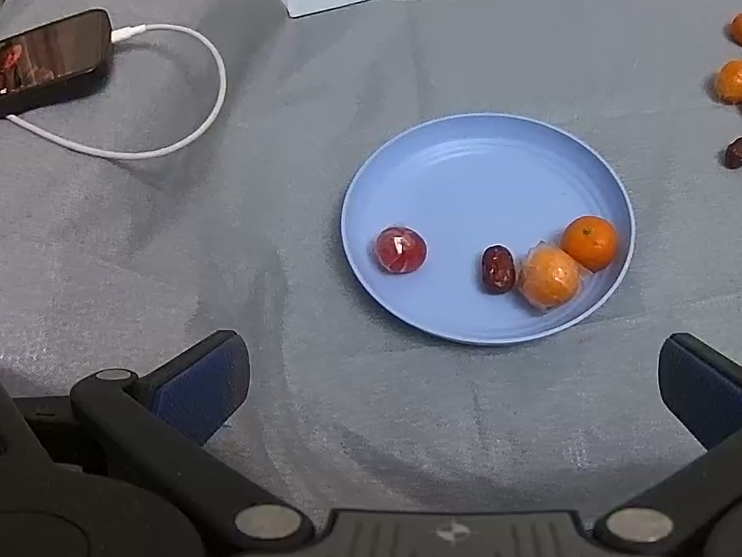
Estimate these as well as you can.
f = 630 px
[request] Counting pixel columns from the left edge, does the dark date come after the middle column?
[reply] yes
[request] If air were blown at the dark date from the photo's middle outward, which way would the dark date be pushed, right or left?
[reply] right
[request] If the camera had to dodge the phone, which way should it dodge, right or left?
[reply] right
